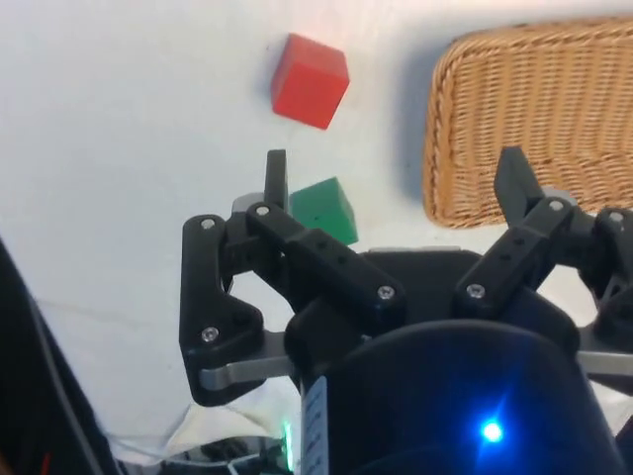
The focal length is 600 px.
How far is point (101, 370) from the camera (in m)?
0.79
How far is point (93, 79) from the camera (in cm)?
51.4
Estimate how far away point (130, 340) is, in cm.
75.1
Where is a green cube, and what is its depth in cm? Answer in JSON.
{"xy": [324, 211], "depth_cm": 57.0}
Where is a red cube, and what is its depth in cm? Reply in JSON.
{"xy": [309, 81], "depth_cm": 47.1}
